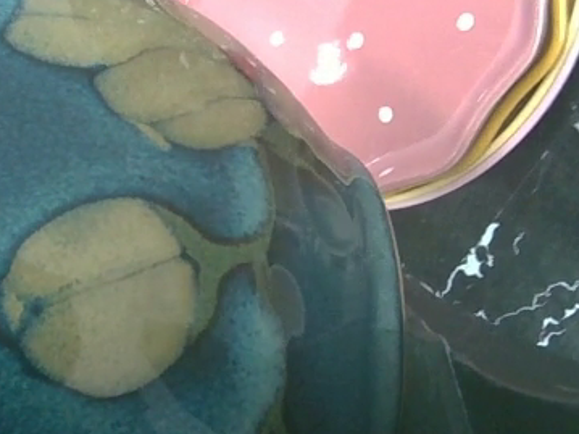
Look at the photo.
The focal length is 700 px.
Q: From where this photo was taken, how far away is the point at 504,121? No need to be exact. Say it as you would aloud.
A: two hundred sixty-one millimetres
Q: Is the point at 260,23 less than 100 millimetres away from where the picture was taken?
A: no
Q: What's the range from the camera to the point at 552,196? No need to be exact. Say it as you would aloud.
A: two hundred ninety-four millimetres
